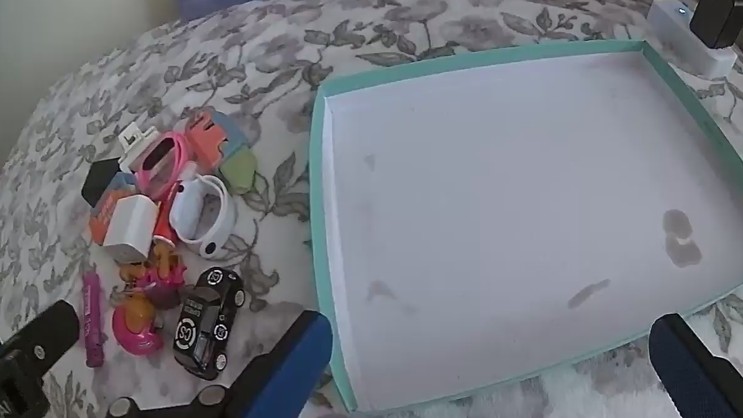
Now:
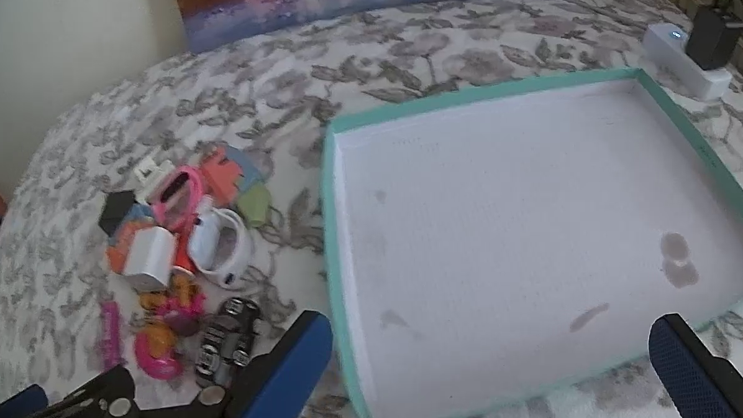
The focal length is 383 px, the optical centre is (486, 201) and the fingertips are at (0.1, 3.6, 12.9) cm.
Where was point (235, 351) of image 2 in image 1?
[216, 325]
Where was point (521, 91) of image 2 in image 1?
[521, 58]
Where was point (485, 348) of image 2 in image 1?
[478, 323]
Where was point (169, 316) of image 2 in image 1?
[148, 288]
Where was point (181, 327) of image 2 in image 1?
[161, 299]
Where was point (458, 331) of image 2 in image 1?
[449, 305]
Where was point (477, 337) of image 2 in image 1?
[469, 312]
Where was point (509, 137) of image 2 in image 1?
[507, 104]
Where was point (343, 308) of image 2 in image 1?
[328, 279]
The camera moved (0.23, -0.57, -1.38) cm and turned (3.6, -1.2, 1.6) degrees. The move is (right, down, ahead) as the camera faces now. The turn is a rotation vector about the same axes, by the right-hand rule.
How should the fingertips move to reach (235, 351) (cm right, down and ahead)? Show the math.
Match in image 1: (216, 325)
Lens distortion: too large to triangulate
Depth ≈ 18.9 cm
Right of the camera ≈ -15.8 cm
Down from the camera ≈ 9.4 cm
From the fingertips = (right, down, depth) - fingertips = (-15.8, 9.4, 18.9) - (0.1, 3.6, 12.9) = (-15.9, 5.8, 6.0) cm
Between the fingers? no
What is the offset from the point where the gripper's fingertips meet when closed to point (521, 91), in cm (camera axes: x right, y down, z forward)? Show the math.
Match in image 1: (521, 58)
Lens distortion: small
Corrected for the turn = (521, 58) rotated by (-3.6, 1.2, -1.6) degrees = (525, 84)
Disparity in y = 84 - 91 = -7 px, too small to triangulate
Depth ≈ 32.1 cm
Right of the camera ≈ 3.0 cm
Down from the camera ≈ -9.6 cm
From the fingertips = (right, down, depth) - fingertips = (3.0, -9.6, 32.1) - (0.1, 3.6, 12.9) = (2.9, -13.2, 19.2) cm
Between the fingers? no
